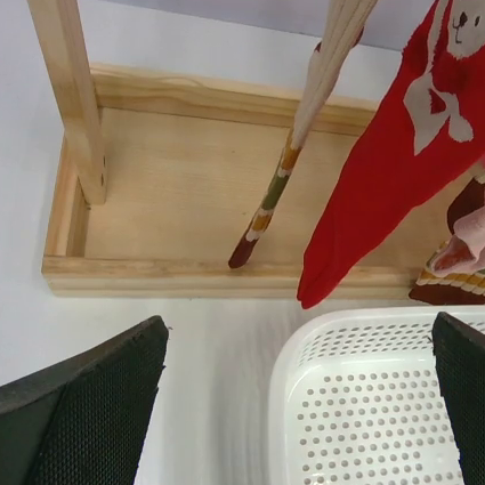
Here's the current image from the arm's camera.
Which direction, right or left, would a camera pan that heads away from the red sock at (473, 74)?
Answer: Left
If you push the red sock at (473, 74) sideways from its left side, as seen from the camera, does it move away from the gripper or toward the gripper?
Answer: Away from the gripper
